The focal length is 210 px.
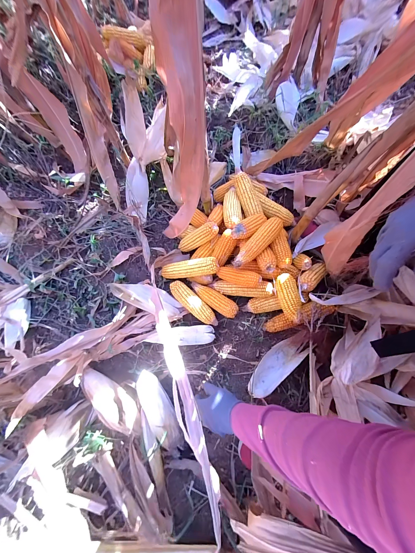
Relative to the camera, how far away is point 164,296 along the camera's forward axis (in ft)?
2.073

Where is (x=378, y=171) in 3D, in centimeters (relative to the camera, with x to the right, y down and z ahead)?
(35.7, -21.9, 44.4)

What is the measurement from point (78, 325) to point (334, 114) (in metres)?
0.898

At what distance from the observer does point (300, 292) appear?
0.572 metres

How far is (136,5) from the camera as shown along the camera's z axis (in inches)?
41.49

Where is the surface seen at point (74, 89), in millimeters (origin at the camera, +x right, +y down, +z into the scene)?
(-302, -424, 482)

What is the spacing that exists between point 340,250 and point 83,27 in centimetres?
75.2

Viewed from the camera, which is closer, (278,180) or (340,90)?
(278,180)

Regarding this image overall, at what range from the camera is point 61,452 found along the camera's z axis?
1.838ft

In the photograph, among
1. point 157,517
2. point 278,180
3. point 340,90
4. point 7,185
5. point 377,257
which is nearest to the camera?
point 377,257

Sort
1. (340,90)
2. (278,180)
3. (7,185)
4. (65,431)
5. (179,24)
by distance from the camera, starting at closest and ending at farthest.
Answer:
(179,24)
(65,431)
(278,180)
(7,185)
(340,90)

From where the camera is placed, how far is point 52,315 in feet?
2.331

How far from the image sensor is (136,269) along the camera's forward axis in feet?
2.264

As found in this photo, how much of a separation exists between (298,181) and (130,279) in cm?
63.8

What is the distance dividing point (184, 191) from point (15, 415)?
1.698ft

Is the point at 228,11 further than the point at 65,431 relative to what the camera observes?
Yes

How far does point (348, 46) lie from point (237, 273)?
116.0 centimetres

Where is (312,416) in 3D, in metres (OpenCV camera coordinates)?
(0.151, 0.201, 0.306)

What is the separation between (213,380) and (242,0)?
1660mm

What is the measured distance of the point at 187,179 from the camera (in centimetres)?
42.0

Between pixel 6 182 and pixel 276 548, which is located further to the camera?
pixel 6 182

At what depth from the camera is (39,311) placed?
70.5cm

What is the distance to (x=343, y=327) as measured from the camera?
1.914 feet
